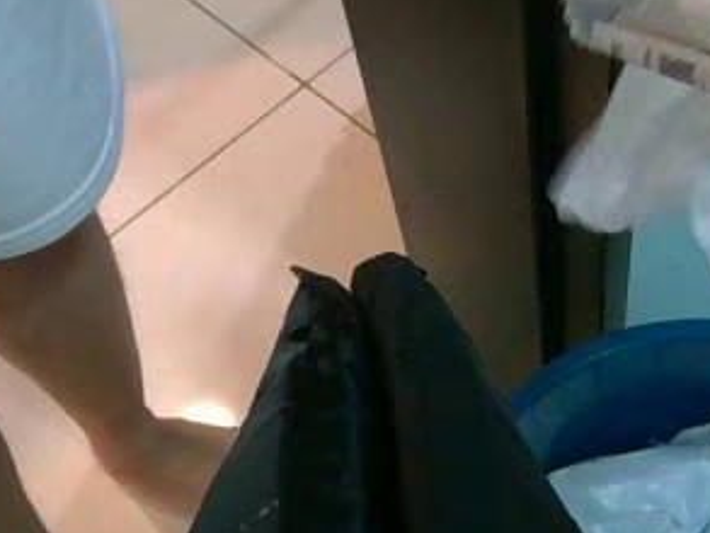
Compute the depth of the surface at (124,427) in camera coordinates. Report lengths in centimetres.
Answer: 80.4
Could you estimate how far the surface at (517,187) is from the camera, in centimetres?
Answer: 55.4
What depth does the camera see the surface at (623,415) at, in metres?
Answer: 0.643
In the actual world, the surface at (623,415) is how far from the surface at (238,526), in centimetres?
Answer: 60.0
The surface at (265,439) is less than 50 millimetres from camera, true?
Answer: no
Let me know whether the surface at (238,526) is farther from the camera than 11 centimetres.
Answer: no
